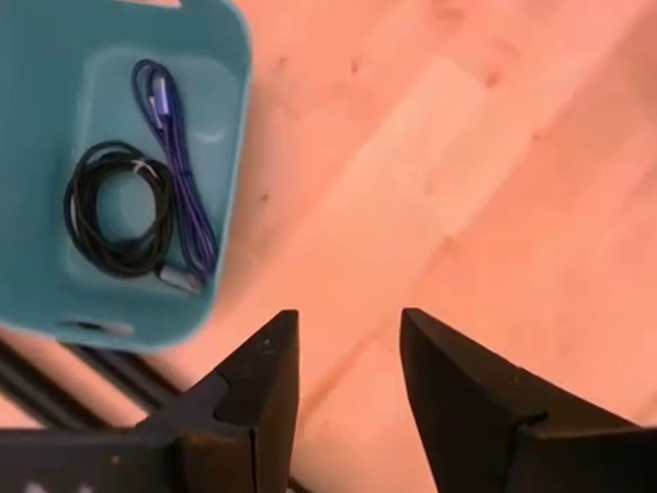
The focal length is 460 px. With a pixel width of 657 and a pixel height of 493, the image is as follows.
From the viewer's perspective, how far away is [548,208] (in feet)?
1.124

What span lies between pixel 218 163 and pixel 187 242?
62mm

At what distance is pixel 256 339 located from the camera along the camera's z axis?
8.4 cm

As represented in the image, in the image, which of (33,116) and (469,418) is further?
(33,116)

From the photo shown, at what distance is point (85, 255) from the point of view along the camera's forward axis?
324 mm

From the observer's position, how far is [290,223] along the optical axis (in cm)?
33.8

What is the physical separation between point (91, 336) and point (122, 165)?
12.3 centimetres

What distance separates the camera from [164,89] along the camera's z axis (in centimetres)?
31.8

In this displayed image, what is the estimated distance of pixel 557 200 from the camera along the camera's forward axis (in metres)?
0.342

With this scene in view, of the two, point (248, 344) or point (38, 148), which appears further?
point (38, 148)

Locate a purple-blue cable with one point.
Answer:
[174, 153]

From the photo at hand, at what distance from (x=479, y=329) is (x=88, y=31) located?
0.345 metres

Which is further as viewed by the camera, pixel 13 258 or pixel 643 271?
pixel 643 271

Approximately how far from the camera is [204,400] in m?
0.062

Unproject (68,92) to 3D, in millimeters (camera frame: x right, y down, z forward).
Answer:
(-187, -110, 319)

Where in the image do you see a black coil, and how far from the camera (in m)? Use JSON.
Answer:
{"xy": [116, 213], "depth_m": 0.332}

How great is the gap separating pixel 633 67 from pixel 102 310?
41.2 cm

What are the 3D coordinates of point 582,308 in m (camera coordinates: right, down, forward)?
(0.188, 0.046, 0.347)

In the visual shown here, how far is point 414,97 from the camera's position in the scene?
0.336 metres
